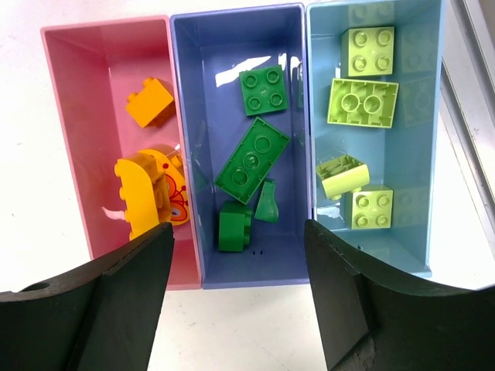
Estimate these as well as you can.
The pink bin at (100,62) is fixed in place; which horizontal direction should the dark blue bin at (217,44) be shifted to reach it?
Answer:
left
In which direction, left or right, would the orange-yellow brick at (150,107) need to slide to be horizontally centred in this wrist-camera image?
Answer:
right
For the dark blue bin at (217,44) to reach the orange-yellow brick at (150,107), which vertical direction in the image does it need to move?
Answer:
down
